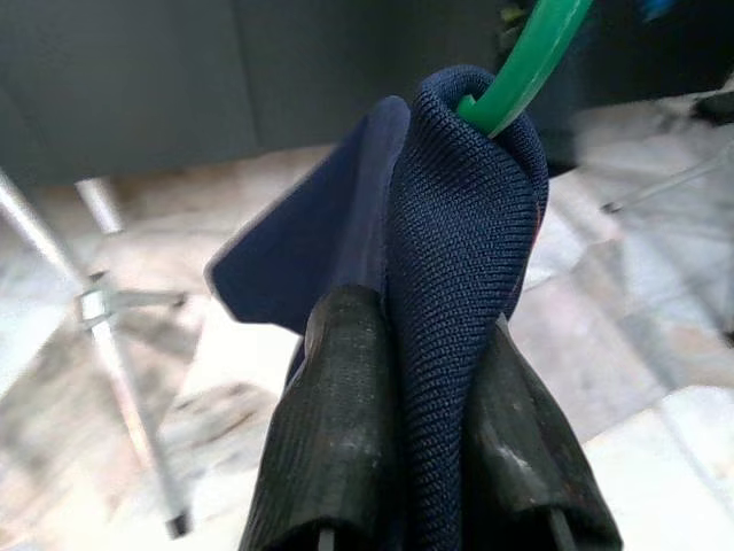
The real-world distance between the surface at (273, 92) and the surface at (32, 358) is approximately 669 mm.
Looking through the camera, the navy garment @ (459, 263) is about 63 mm away.
The additional distance from the camera to the surface at (44, 352), beyond the surface at (484, 265), is 801 mm.
